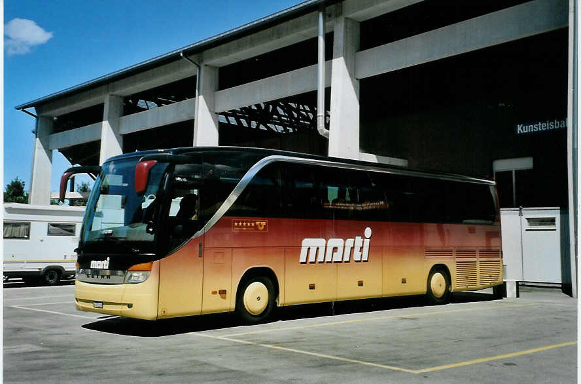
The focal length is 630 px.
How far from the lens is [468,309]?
14820mm

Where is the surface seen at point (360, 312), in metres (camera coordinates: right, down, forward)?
(1.60, 2.73, 14.40)

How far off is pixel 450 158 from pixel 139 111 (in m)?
20.5

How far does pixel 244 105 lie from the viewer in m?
27.9

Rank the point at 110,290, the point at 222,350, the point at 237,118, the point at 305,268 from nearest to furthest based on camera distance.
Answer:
the point at 222,350
the point at 110,290
the point at 305,268
the point at 237,118

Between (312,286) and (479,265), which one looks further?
(479,265)

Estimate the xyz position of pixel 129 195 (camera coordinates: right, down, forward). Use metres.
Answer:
(-2.75, 0.06, 10.84)

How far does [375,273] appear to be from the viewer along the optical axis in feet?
47.3

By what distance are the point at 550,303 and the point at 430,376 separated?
417 inches

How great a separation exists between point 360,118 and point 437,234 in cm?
1606

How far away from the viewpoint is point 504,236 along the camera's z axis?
20594 mm

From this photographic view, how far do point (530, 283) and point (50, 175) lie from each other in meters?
30.6

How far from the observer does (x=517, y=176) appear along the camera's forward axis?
921 inches

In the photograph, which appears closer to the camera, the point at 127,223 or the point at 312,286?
the point at 127,223

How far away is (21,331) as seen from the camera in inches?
424

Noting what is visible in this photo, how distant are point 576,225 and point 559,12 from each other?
625 centimetres

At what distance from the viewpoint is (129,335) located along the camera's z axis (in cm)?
1051

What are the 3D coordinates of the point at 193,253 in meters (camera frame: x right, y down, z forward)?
(-1.67, 1.07, 10.92)

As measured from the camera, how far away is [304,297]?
42.3 ft

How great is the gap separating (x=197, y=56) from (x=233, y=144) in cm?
1189

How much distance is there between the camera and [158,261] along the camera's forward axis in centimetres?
1037

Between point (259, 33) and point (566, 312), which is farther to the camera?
point (259, 33)

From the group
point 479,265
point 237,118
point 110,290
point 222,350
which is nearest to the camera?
point 222,350
